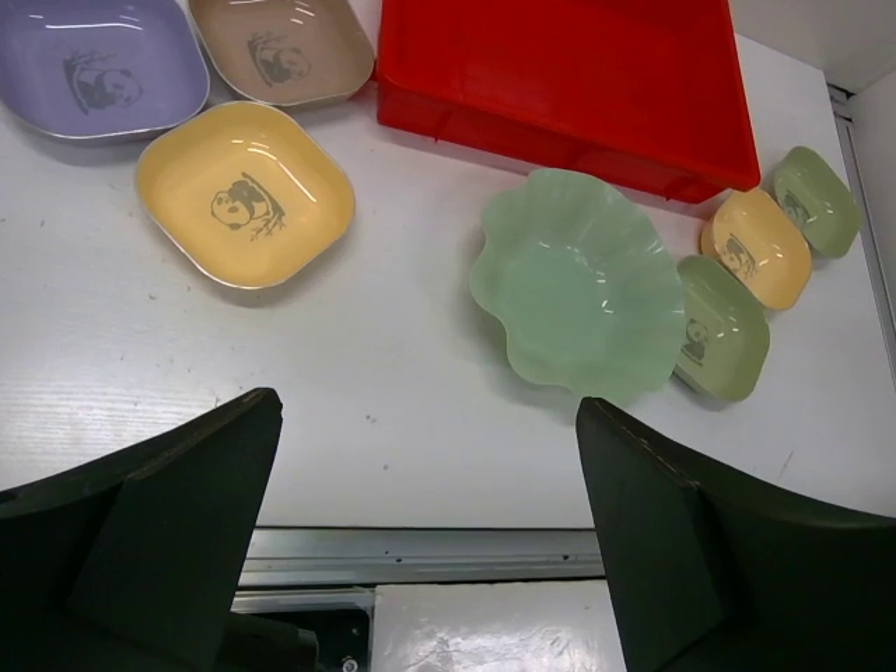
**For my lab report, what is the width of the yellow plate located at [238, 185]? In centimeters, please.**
14 centimeters.

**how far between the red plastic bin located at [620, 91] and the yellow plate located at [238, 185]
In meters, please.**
0.47 meters.

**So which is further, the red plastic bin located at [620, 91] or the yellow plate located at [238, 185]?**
The red plastic bin.

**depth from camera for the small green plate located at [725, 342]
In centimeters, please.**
62 centimeters.

